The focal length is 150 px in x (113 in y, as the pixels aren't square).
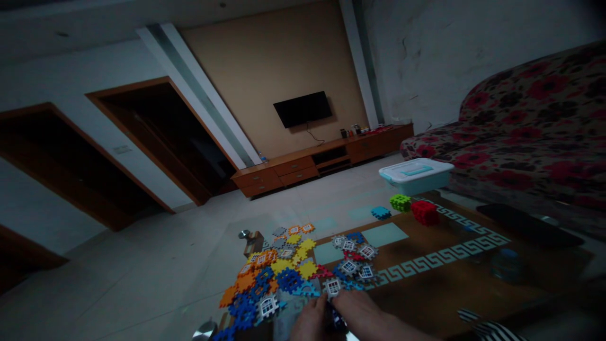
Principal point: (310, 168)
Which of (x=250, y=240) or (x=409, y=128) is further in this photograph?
(x=409, y=128)

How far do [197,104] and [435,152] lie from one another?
241.6 cm

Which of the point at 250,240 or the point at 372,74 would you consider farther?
the point at 372,74

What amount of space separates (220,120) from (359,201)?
80.58 inches

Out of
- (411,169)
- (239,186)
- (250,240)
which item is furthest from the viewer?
(239,186)

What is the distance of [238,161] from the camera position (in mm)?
2212

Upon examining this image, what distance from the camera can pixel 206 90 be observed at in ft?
5.57

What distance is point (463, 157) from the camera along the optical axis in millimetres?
931

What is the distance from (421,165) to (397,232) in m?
0.41

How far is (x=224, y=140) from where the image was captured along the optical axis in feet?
6.52

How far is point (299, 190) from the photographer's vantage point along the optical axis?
202.4cm

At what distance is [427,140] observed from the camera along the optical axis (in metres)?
1.14

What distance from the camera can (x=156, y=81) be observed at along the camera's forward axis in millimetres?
1534

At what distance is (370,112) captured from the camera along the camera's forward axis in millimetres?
2251

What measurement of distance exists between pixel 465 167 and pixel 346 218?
883 mm

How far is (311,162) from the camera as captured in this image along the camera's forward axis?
2.06 meters

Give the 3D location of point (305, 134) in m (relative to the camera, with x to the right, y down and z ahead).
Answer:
(-0.078, -0.683, 2.294)

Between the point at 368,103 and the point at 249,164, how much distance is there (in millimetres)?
2139

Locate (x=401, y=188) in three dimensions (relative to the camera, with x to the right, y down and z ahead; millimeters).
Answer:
(387, 114, 637)

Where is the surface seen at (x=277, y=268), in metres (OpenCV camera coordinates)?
(-0.102, 0.416, 0.466)

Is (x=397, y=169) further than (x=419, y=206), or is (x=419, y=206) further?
(x=397, y=169)

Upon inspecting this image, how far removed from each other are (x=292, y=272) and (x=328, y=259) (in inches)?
4.54

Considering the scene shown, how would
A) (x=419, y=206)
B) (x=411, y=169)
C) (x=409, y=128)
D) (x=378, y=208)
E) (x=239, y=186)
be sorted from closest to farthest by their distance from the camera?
(x=419, y=206) → (x=378, y=208) → (x=411, y=169) → (x=239, y=186) → (x=409, y=128)
